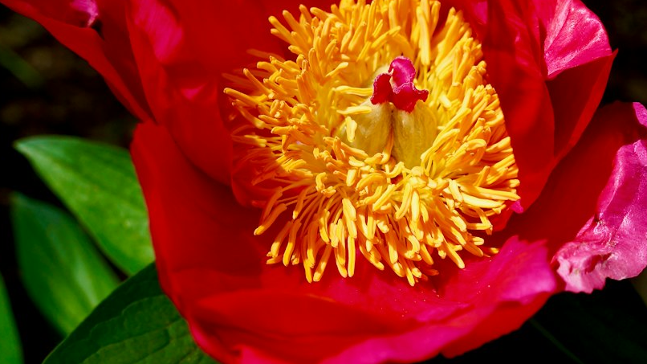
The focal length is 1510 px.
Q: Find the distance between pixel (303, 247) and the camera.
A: 31.3 cm
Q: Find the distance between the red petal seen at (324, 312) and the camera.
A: 27.8 cm
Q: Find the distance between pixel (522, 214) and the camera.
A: 30.5 cm
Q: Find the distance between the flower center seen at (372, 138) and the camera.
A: 33.3 cm
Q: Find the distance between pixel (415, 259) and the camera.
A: 30.9 cm
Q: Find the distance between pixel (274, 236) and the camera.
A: 31.6 cm
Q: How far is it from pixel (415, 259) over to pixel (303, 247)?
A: 2.3 cm
